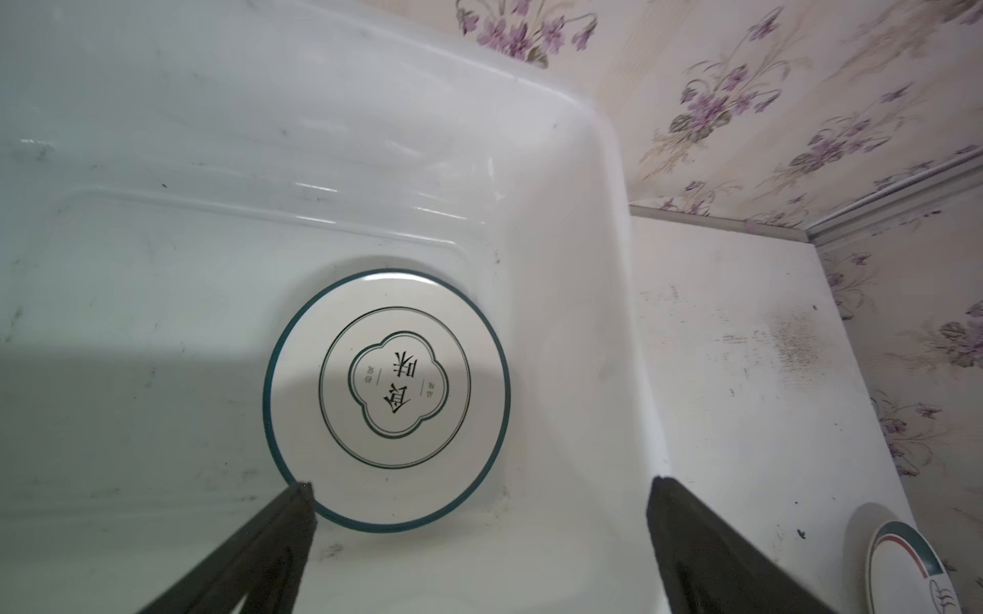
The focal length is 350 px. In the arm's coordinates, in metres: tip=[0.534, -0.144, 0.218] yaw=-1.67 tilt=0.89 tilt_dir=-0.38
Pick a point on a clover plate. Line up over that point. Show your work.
Clover plate: pixel (386, 398)
Going straight down, the gripper lands at: (401, 469)
Gap right in the picture ~ -0.016 m
Gap up in the picture ~ 0.048 m
Picture right, in the arm's axes = (cos(yaw), sin(yaw)) = (cos(-1.67), sin(-1.67)) = (-0.099, -0.995)
Picture up, in the arm's axes = (-sin(yaw), cos(yaw)) = (0.995, -0.099)
Move = gap right * picture right + gap up * picture up = -0.016 * (-0.099, -0.995) + 0.048 * (0.995, -0.099) = (0.049, 0.011) m
Target = tip + move = (0.534, -0.144) + (0.049, 0.011) = (0.583, -0.133) m
Distance to move = sqrt(0.049**2 + 0.011**2) = 0.050 m
Already lined up (within 0.02 m)? 0.050 >= 0.02, so no
